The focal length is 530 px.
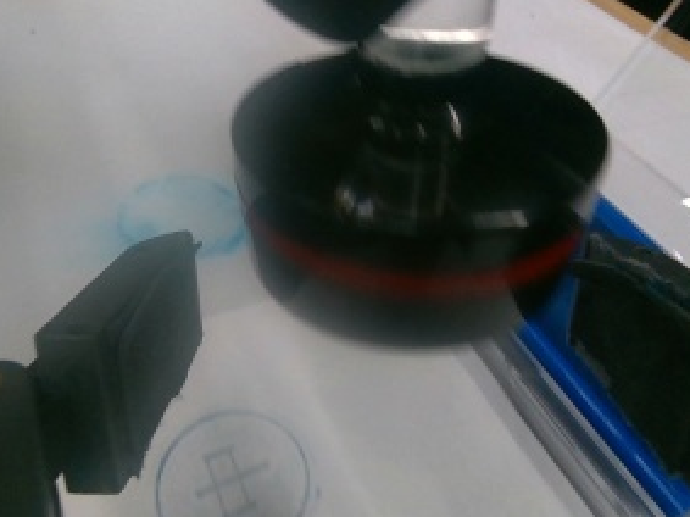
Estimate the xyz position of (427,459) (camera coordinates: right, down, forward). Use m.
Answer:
(0.023, 0.057, 0.151)

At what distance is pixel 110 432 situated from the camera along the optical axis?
67mm

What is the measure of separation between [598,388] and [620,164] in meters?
0.164

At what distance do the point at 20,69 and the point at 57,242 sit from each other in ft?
0.390

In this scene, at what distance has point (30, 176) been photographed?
201 millimetres

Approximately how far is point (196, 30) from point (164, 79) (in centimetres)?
5.5

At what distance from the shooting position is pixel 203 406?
0.495ft

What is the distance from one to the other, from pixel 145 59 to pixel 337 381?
0.203m

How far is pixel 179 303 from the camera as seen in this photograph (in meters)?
0.087

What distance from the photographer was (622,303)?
84 mm

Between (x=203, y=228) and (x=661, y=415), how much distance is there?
0.159 meters

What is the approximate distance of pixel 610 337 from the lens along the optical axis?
87 mm

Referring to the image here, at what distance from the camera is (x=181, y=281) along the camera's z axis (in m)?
0.088

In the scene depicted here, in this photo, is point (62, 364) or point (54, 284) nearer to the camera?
point (62, 364)

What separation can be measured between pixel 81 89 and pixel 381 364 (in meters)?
0.190

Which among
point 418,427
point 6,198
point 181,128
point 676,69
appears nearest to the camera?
point 418,427

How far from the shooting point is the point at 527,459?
156mm

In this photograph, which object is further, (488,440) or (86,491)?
(488,440)

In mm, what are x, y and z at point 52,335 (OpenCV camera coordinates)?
(-35, 9, 63)

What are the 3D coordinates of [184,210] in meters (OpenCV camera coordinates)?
(-0.061, -0.018, 0.202)

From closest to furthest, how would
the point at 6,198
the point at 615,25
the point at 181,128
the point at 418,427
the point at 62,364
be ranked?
the point at 62,364 → the point at 418,427 → the point at 6,198 → the point at 181,128 → the point at 615,25

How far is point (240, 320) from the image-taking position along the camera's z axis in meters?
0.172

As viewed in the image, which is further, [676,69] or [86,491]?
[676,69]
